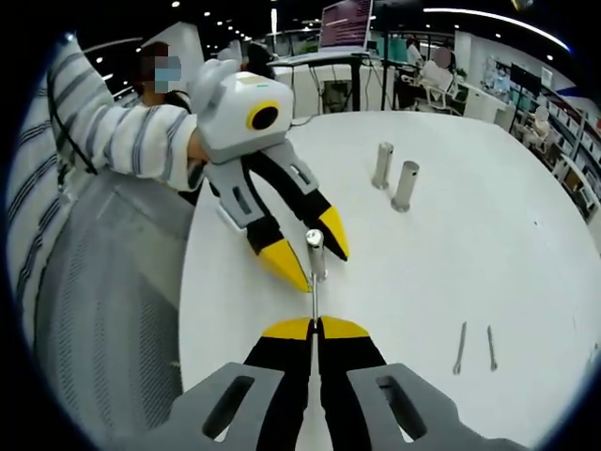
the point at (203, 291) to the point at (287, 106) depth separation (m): 0.057
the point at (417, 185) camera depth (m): 0.263
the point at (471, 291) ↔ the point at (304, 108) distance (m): 1.997
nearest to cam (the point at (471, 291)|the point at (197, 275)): point at (471, 291)
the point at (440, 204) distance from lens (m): 0.235
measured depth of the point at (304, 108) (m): 1.693
